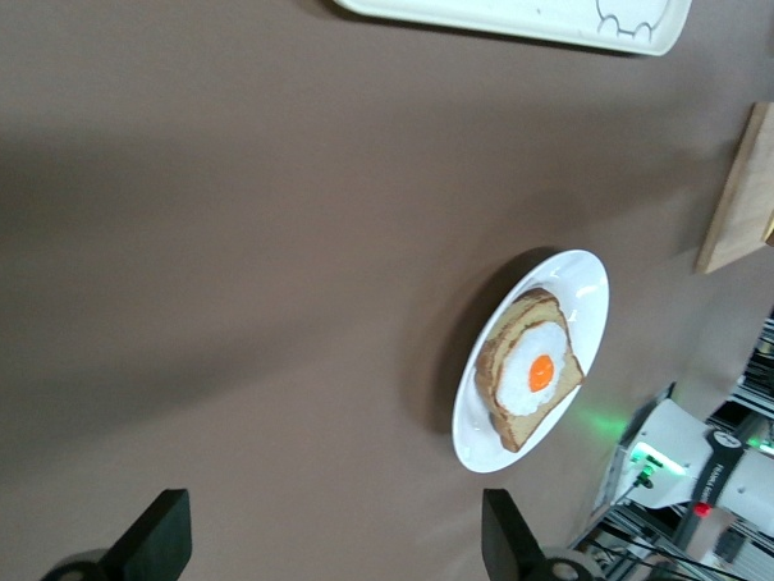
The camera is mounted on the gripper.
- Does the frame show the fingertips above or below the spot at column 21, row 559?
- above
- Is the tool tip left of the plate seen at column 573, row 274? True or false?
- true
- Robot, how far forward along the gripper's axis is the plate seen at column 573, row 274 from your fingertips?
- 28.7 centimeters
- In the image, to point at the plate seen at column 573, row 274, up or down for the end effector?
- up
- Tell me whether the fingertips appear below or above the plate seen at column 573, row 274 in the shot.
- below
